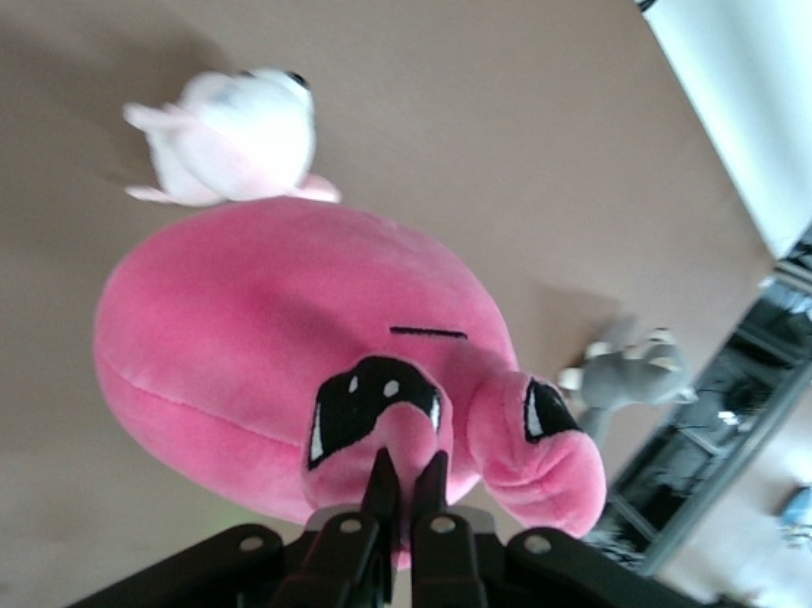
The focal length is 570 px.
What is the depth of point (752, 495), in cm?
179.3
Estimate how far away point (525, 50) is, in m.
0.687
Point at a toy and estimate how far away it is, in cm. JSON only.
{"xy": [283, 337], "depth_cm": 20.1}
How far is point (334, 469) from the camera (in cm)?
15.6
